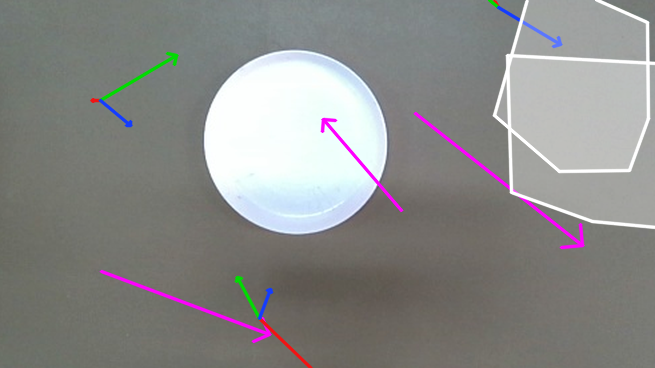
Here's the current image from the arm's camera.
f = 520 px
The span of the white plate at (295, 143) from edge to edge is 7.3 in.
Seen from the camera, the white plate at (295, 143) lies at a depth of 21.0 in.
